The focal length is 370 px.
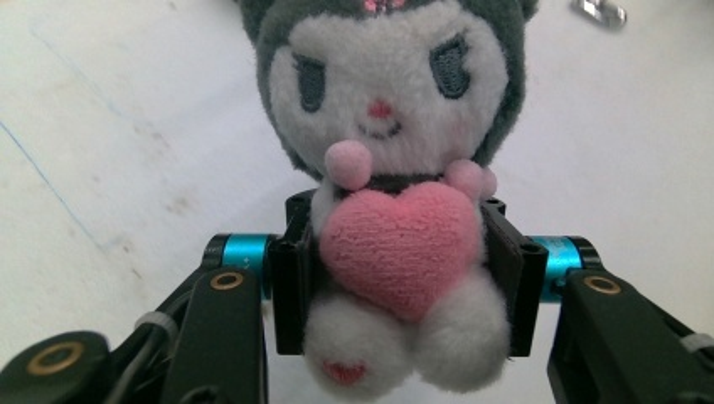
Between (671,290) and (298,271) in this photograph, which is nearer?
(298,271)

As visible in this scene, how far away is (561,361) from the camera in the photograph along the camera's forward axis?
71mm

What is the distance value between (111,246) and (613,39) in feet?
1.26

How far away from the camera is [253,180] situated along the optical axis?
0.686 feet

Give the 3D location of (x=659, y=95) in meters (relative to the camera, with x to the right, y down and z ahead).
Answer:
(0.219, -0.077, 0.263)

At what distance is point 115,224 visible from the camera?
0.19m

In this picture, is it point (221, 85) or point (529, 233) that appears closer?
point (529, 233)

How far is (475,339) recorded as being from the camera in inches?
2.55

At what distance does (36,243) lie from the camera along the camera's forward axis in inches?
7.25

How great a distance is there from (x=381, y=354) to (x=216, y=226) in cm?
15.0

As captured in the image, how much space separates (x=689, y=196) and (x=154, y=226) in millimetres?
307

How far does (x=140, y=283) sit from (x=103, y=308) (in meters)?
0.02

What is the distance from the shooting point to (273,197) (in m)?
0.20

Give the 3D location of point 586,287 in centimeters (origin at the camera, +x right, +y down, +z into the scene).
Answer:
(4.3, 1.6, 6.8)

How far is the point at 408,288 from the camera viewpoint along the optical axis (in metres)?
0.07

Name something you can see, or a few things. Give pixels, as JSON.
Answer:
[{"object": "plush toy", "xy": [391, 169]}]

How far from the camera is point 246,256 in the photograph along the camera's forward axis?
8.3 centimetres
